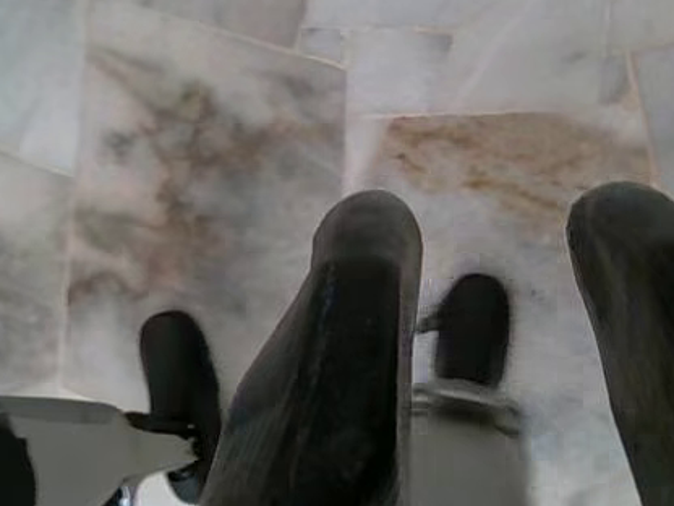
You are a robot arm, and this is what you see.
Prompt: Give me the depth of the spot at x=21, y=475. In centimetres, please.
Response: 40.4 centimetres

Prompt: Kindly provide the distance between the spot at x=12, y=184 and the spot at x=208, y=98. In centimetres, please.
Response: 24.9 centimetres

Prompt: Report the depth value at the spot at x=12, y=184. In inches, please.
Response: 30.1 inches

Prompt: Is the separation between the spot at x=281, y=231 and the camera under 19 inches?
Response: nope

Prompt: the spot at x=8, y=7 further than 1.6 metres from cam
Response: nope

